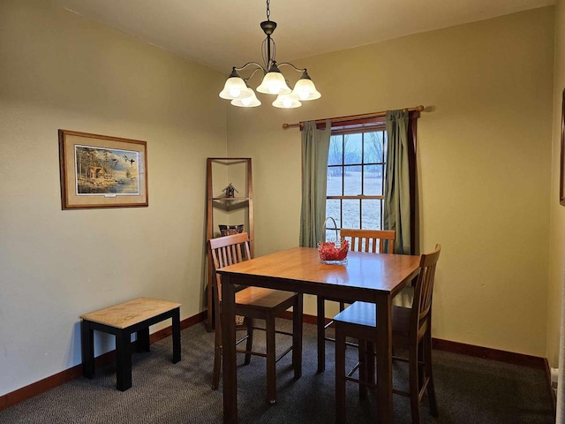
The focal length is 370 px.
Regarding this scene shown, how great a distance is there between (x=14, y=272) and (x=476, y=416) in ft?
9.52

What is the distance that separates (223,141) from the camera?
4.05 meters

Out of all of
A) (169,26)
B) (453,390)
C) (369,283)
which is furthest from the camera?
(169,26)

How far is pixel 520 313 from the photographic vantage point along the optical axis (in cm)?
277

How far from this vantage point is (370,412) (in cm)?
221

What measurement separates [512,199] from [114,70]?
3.18 metres

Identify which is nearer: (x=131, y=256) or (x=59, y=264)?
(x=59, y=264)

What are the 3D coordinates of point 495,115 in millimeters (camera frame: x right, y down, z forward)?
(1594, -723, 2799)

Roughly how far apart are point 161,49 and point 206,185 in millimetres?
1306

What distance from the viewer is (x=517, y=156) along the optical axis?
274 centimetres

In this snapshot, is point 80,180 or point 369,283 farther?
point 80,180

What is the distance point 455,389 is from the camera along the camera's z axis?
244cm

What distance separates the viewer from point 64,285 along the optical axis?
2.61 m

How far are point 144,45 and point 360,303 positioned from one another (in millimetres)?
2702

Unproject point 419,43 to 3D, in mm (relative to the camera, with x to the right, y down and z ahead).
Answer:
(1119, -1371, 3053)

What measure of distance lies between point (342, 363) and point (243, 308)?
71cm

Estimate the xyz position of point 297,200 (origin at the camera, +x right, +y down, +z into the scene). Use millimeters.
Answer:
(152, -118, 3693)

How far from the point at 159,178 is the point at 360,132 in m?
1.86

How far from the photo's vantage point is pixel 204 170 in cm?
380

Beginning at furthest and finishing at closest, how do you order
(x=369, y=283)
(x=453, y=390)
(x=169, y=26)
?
(x=169, y=26) → (x=453, y=390) → (x=369, y=283)

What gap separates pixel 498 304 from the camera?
2.85 meters

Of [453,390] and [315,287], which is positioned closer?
[315,287]

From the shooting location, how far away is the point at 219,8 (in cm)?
262
